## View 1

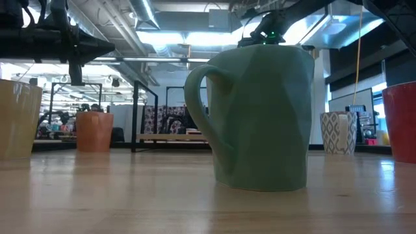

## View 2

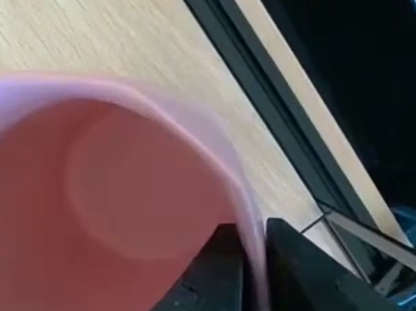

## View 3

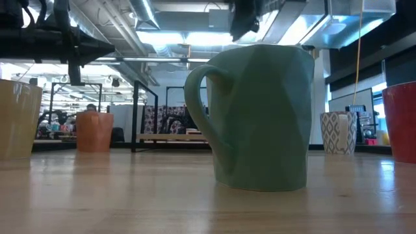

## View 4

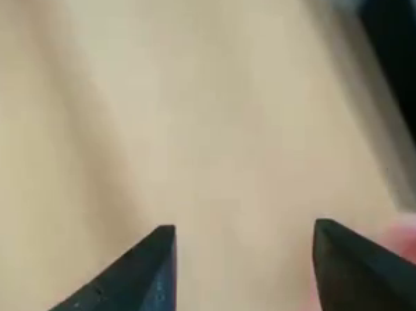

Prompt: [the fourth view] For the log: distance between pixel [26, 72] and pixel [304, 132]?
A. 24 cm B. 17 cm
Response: A

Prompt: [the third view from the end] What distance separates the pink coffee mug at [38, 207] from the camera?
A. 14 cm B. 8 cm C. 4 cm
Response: A

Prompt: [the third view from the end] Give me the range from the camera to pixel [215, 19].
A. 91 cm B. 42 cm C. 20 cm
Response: C

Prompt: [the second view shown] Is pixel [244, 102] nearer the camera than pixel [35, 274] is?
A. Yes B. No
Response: B

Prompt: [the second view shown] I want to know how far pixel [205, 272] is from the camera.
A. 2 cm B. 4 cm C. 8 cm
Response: C

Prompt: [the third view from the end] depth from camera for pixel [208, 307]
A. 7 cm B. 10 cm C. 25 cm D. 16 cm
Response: A

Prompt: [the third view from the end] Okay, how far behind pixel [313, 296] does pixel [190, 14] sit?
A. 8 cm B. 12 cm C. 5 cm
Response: B

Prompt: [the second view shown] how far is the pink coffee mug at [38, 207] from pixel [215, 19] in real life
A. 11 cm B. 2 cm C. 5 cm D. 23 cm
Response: A

